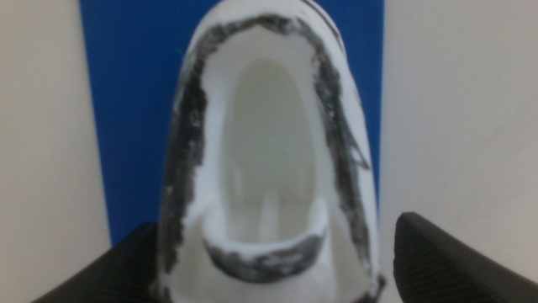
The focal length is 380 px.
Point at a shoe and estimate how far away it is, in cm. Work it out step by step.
Position in the image: (270, 126)
Endpoints: (168, 151), (369, 151)
Span in pixels = 369 - 168 = 201 px
Real span ~ 7.1 cm
Depth = focal length * real span / span in pixels = 380 * 7.1 / 201 = 13.4 cm
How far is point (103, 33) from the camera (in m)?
0.148
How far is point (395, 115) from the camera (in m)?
0.136
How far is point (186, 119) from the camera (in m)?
0.130
